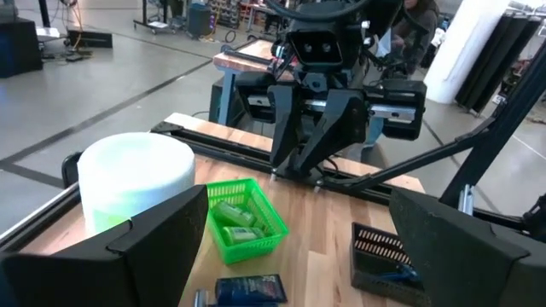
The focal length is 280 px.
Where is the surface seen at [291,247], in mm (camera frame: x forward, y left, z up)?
(504, -31, -167)

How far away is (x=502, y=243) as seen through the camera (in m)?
0.06

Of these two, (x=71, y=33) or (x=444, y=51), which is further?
(x=444, y=51)

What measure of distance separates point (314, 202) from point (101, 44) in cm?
491.3

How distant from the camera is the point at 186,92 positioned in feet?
11.48

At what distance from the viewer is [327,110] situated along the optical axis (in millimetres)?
242

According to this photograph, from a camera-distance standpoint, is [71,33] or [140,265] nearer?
[140,265]

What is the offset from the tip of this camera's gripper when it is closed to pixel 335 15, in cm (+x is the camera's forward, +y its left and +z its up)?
(11.2, -3.9, 13.2)

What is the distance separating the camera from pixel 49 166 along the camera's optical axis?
1.84m

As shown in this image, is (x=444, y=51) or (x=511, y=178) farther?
(x=444, y=51)

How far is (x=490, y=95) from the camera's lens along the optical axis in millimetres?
4648

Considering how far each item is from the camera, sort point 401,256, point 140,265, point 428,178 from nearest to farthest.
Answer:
1. point 140,265
2. point 401,256
3. point 428,178

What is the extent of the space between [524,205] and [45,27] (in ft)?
20.22

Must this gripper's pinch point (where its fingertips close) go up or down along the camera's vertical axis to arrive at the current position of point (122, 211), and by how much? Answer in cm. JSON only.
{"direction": "down", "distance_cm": 2.9}

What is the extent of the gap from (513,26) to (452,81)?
3.444 ft

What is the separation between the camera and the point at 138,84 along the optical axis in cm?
341.1

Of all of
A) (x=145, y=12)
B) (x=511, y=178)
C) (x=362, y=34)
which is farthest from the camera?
(x=145, y=12)

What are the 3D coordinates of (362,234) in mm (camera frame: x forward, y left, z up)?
(520, -165, -148)

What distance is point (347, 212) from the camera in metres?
0.63

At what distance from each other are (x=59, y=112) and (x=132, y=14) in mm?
4178

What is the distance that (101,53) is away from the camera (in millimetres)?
4027

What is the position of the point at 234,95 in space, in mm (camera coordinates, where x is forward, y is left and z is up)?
(1960, 286, 427)

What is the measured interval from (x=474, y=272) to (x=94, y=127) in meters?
2.82

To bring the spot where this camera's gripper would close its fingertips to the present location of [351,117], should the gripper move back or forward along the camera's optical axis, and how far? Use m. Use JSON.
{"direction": "forward", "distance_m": 0.132}

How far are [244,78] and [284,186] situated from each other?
1.320ft

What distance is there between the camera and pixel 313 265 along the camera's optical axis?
0.48 metres

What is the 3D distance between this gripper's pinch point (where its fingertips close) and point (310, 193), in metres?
0.56
